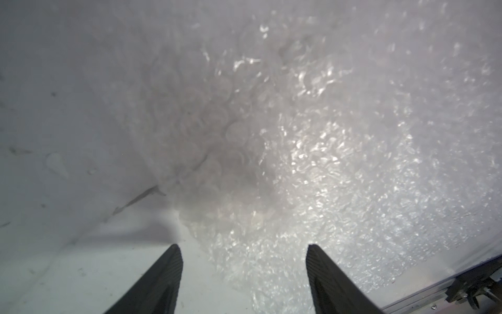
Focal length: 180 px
fingertip distance (the bubble wrap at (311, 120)):
0.074 metres
